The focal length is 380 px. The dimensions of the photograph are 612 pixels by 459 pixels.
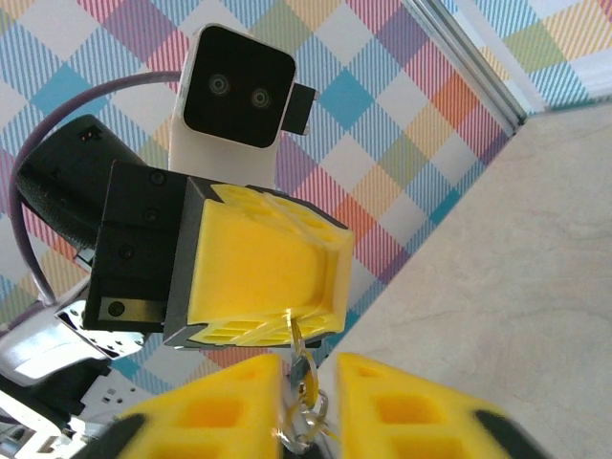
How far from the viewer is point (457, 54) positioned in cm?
76.8

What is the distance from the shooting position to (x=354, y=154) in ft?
2.493

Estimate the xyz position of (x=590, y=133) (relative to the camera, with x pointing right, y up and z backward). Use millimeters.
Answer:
(462, 156, -595)

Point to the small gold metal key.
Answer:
[303, 375]

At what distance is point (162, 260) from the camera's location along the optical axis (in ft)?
0.485

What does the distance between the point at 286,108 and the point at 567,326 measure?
0.419m

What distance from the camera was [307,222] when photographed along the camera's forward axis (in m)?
0.121

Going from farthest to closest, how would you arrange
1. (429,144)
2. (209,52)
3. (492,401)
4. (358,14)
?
(429,144)
(358,14)
(492,401)
(209,52)

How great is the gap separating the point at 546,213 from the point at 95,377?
642 mm

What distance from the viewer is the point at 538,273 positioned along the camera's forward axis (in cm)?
48.6

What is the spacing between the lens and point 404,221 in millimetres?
809

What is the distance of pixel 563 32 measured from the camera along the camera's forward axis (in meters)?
0.604

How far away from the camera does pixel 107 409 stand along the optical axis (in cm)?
42.0

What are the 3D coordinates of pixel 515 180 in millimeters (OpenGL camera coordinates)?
(376, 89, -654)

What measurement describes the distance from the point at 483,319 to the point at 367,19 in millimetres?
591

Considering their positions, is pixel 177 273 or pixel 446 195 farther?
pixel 446 195

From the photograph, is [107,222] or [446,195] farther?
[446,195]

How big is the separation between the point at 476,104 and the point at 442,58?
0.127 meters
